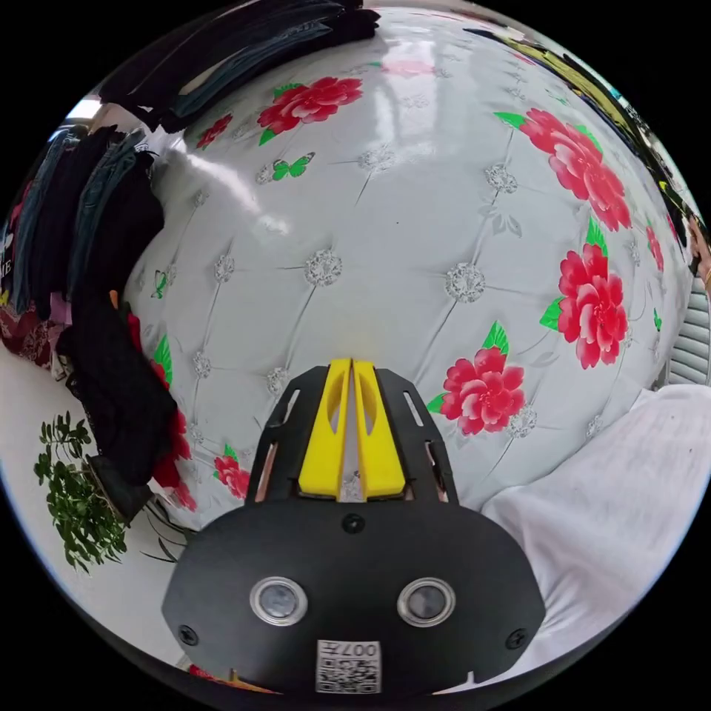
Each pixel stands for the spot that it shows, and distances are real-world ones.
Distance of point <326, 358> relative to point <481, 423>?
16.1 centimetres
Depth of point <485, 486> from the viewer?
17.9 centimetres
Please report the distance between the lens and point <328, 175>.
16.0 centimetres
Please give distance of point <465, 323> from point <485, 486>.
17.8 centimetres
